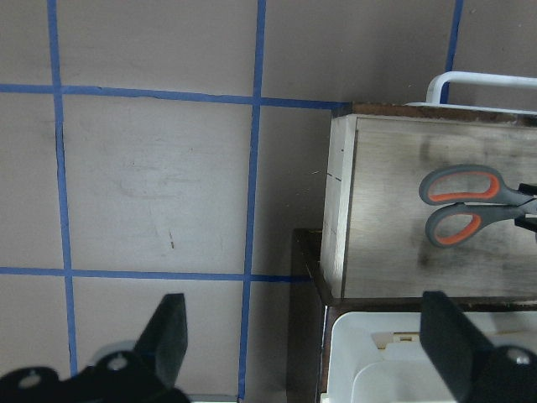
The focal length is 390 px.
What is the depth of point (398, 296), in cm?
41.6
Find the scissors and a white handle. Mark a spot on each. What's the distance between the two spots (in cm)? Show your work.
Scissors: at (512, 203), depth ≈ 35.4 cm
White handle: at (463, 77), depth ≈ 34.8 cm
Difference across the image ≈ 12.1 cm
Depth difference = 35.4 - 34.8 = 0.6 cm
Straight-line distance = √(difference across the image² + depth difference²) = √(12.1² + 0.6²) = 12.1 cm
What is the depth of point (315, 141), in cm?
50.2
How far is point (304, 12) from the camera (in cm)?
46.5
